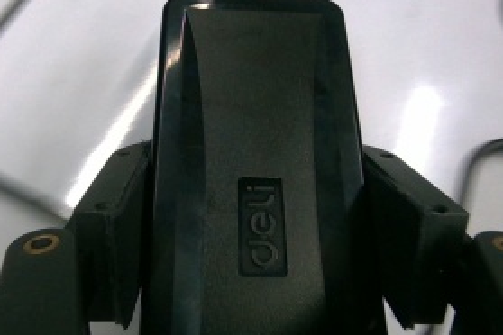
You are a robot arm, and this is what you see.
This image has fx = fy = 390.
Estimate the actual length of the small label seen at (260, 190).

~1.9 cm

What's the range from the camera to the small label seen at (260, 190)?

~7.9 cm

